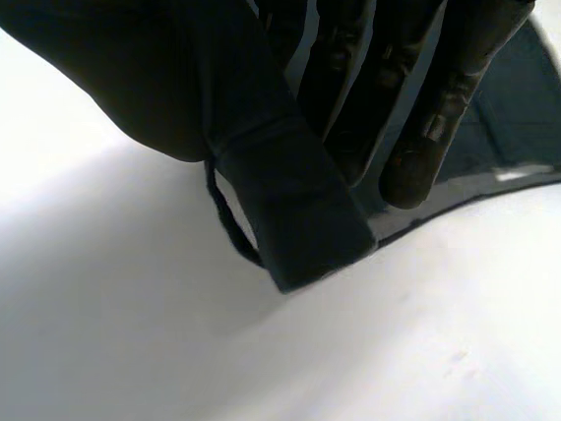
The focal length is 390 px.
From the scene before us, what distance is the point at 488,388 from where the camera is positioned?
0.21 meters

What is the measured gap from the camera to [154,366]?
0.15 m

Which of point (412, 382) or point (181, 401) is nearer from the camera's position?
point (181, 401)

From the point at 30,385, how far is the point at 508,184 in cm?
30.7

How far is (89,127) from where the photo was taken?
0.17 m

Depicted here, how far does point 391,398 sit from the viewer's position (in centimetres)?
18.5

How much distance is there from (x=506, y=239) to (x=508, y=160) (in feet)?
0.22

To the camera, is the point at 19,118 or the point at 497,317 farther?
the point at 497,317

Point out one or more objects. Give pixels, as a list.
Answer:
- cloth (295,210)

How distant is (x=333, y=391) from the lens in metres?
0.17

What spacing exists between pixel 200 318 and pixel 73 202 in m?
0.07

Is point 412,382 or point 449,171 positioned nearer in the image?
point 412,382

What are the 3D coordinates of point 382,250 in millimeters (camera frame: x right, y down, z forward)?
(56, 22, 214)

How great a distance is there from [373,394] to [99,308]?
0.13 m

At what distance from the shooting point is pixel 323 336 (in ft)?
0.59

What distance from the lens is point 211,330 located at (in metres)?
0.16

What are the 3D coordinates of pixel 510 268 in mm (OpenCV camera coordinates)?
(152, 38, 254)

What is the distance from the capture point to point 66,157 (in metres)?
0.16
